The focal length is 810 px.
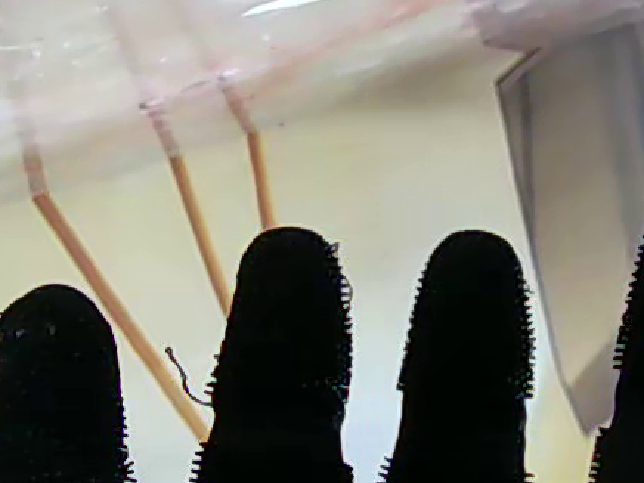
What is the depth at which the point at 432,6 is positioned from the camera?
0.325 metres

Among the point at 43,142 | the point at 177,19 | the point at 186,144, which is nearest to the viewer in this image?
the point at 177,19

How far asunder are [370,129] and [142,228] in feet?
0.669

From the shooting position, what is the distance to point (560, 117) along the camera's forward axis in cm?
77.8

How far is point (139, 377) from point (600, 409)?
48.0 cm

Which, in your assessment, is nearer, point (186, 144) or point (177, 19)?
point (177, 19)

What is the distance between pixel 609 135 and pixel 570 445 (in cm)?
32.3

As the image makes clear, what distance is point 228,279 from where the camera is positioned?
0.641 m

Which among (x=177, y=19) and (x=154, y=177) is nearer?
(x=177, y=19)

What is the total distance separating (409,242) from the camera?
2.327ft

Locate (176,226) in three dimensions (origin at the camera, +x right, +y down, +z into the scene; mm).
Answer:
(-105, -9, 622)

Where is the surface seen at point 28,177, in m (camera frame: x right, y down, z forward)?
(-0.151, -0.032, 0.449)

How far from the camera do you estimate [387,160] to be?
2.280ft

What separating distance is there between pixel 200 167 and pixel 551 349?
1.284 ft

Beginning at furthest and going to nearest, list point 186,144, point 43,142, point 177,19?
point 186,144 > point 43,142 > point 177,19

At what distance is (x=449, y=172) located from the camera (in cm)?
72.3

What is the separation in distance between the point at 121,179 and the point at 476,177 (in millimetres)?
313

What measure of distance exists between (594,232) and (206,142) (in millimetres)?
419

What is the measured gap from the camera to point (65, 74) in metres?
0.233

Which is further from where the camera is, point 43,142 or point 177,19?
point 43,142

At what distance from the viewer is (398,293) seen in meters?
0.706

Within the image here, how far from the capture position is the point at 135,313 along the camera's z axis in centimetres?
61.0

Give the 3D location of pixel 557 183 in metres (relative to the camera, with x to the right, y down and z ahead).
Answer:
(0.232, -0.056, 0.780)
